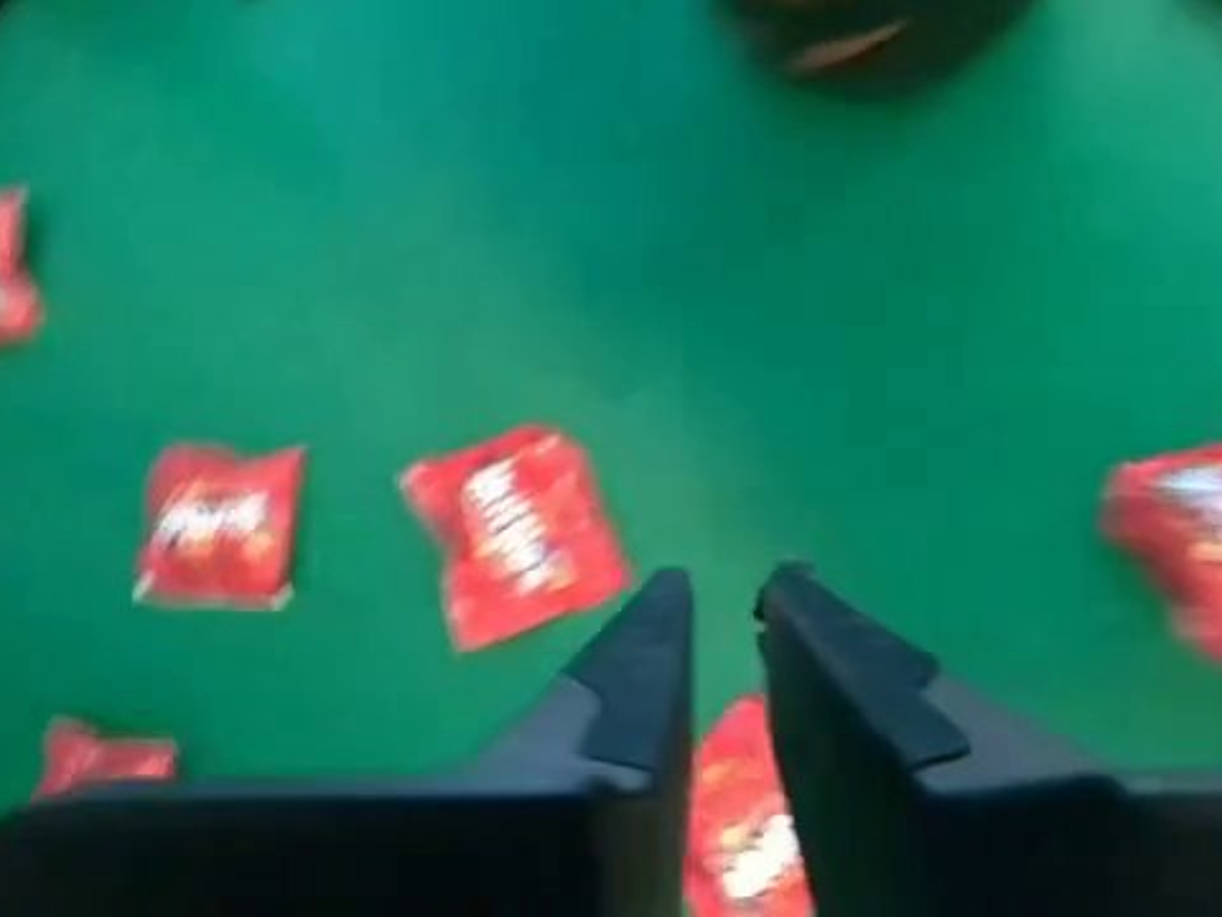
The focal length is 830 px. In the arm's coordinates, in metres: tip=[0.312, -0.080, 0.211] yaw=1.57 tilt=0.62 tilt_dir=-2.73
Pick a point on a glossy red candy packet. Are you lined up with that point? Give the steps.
Glossy red candy packet: pixel (90, 760)
Spot straight below the gripper: (837, 617)
Error right in the image: about -0.333 m
Error up in the image: about -0.065 m
Image right, in the arm's axes = (cos(yaw), sin(yaw)) = (cos(1.57), sin(1.57)) = (0.001, 1.000)
Image up, in the arm's axes = (-sin(yaw), cos(yaw)) = (-1.000, 0.001)
Move = error right * image right + error up * image up = -0.333 * (0.001, 1.000) + (-0.065) * (-1.000, 0.001) = (0.065, -0.333) m
New position = tip + move = (0.312, -0.080) + (0.065, -0.333) = (0.377, -0.413) m
Length of the move = sqrt(0.065^2 + (-0.333)^2) = 0.339 m
Lined up (within 0.02 m)? 0.339 >= 0.02, so no
